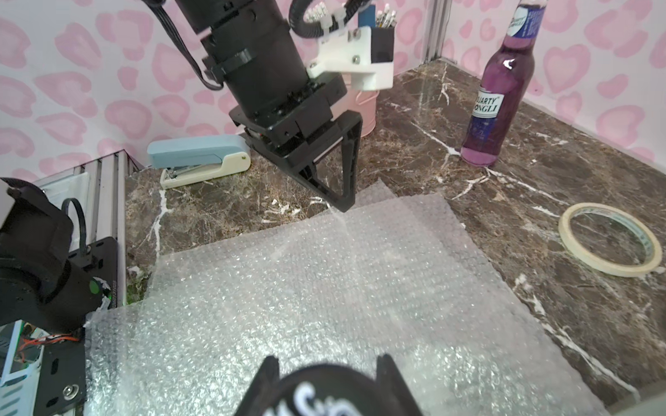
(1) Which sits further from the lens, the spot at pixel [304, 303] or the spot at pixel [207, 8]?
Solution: The spot at pixel [304, 303]
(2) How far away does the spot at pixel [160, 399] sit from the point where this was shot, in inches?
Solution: 10.6 in
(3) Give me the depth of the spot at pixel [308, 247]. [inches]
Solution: 14.5 in
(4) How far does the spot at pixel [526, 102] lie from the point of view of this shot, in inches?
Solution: 21.8 in
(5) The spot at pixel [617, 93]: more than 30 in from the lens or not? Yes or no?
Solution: No
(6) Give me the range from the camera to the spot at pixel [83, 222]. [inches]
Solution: 14.9 in
